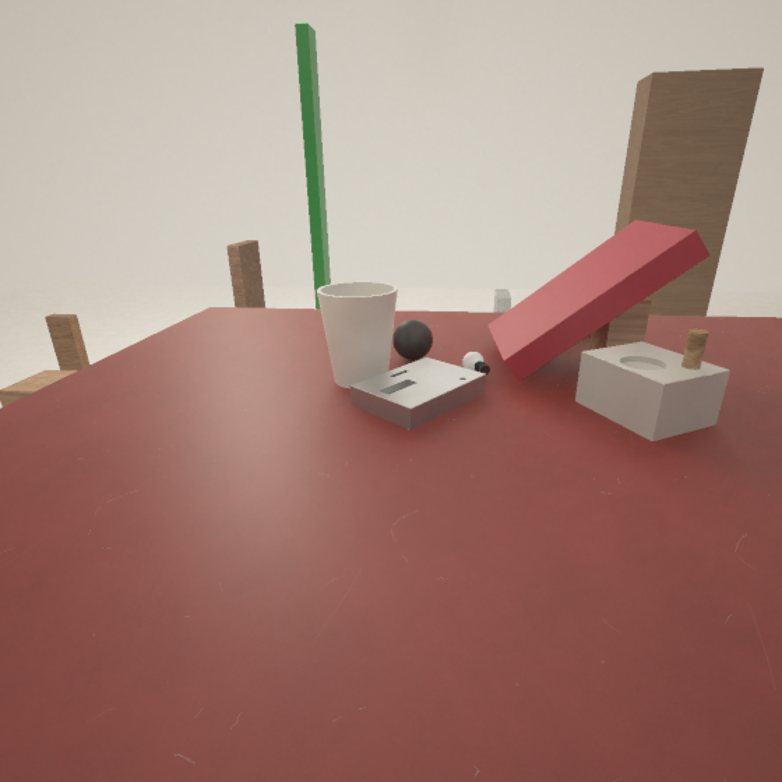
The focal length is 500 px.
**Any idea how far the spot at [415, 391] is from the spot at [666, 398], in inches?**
7.2

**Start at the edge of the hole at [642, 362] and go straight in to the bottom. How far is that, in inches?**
0.2

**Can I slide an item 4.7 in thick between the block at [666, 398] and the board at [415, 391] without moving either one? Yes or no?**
No.

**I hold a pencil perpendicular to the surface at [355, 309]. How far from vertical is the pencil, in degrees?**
83

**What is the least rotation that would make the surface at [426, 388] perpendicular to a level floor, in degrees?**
90

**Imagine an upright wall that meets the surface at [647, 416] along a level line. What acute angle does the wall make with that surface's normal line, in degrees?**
90

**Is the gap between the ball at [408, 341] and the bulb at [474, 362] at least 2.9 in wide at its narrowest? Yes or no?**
No.

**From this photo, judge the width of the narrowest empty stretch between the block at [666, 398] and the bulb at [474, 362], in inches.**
3.2

